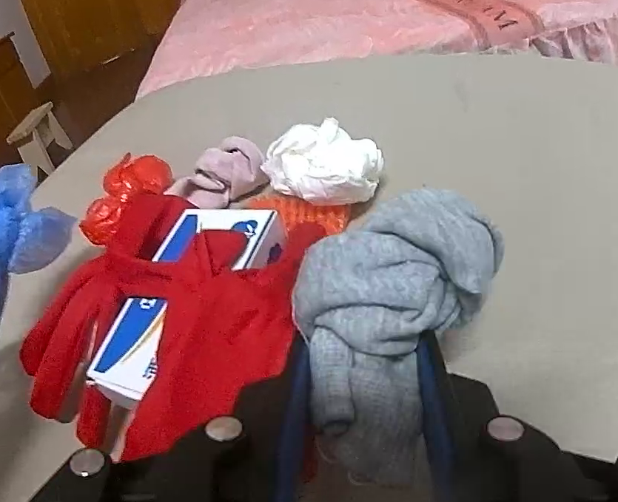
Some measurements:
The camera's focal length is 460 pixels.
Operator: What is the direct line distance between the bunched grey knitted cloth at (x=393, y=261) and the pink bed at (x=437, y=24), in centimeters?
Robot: Around 69.0 centimeters
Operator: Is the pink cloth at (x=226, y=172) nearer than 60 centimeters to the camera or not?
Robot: Yes
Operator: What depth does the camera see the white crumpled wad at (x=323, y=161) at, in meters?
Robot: Around 0.247 meters
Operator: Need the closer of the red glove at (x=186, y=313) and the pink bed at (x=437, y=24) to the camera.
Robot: The red glove
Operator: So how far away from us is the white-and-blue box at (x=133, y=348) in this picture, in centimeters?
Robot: Around 17.6 centimeters
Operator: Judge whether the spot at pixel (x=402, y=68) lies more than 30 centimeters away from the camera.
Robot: Yes
